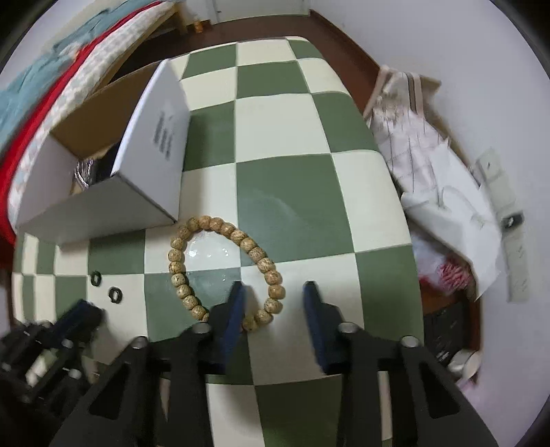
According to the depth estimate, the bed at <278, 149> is one hundred fifty-eight millimetres from the camera.
